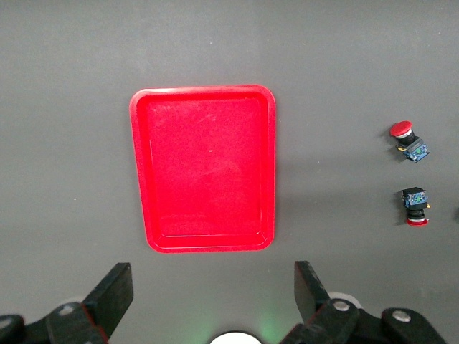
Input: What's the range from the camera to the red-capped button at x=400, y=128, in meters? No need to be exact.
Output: About 0.53 meters
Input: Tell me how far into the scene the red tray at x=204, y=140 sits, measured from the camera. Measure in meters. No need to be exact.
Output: About 0.54 meters
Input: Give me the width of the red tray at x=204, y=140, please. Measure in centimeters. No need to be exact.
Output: About 27 centimeters
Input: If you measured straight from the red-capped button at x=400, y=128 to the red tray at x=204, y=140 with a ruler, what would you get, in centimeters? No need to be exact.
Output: About 38 centimeters
